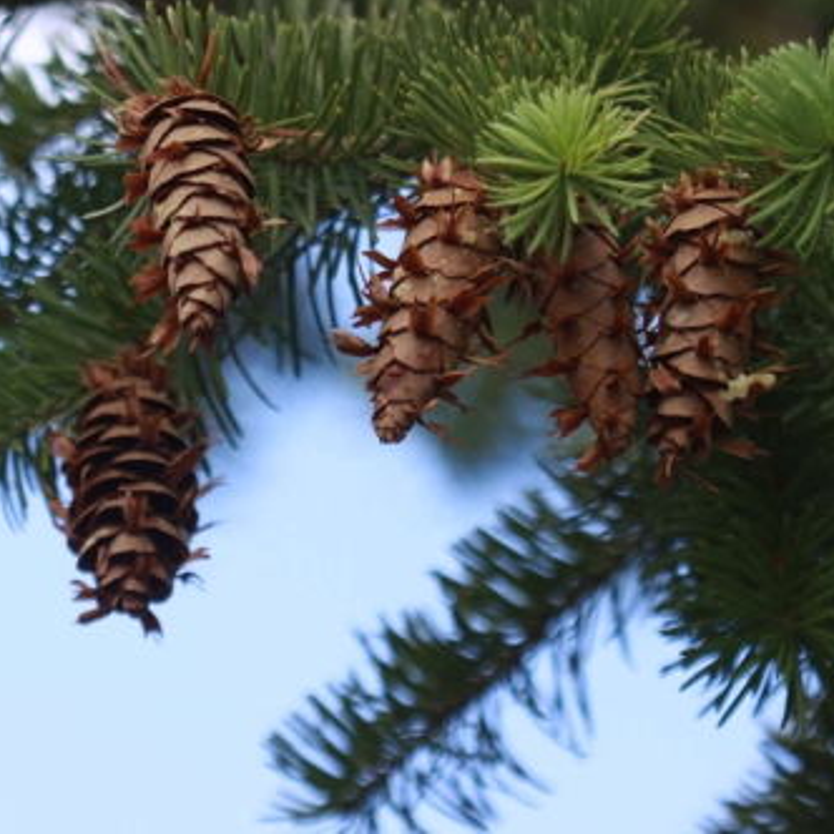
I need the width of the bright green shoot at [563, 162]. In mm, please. About 33 mm.
